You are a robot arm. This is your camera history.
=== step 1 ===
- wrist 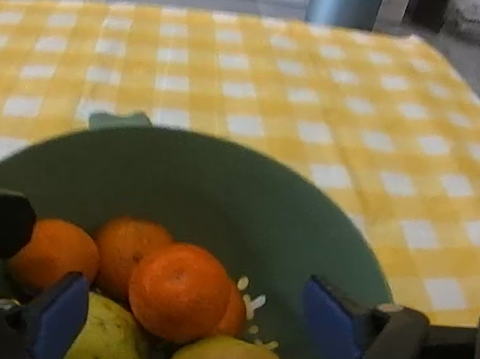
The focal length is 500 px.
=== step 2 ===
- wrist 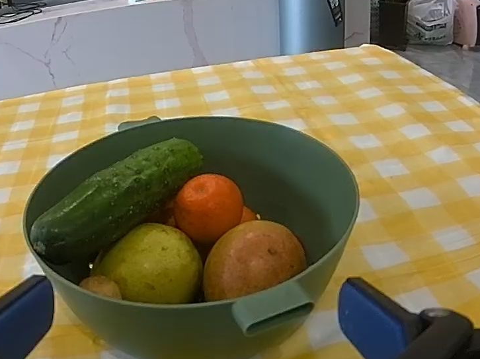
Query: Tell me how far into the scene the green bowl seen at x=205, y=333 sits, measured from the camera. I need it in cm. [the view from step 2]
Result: 21.6 cm
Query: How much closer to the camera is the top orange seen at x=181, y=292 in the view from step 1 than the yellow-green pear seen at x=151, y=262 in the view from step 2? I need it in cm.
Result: 7.4 cm
